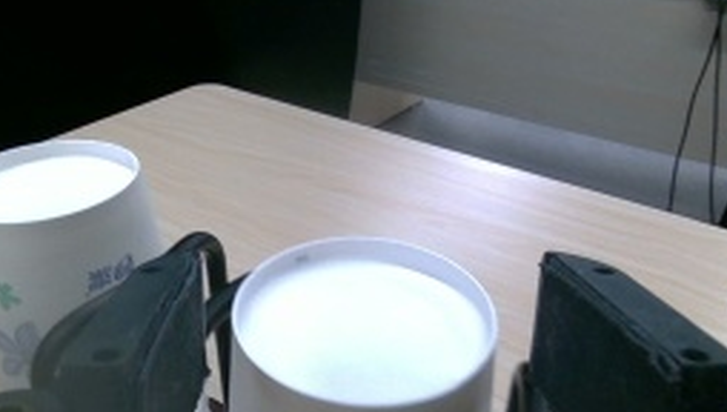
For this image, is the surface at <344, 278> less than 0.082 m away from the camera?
no

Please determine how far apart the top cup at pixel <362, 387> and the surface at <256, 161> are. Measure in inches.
~16.2 in

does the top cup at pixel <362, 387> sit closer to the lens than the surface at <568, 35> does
yes

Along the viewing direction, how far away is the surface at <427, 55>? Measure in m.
~1.692 m

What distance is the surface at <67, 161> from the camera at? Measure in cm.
~18.0 cm

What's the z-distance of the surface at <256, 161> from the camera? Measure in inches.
~20.0 in

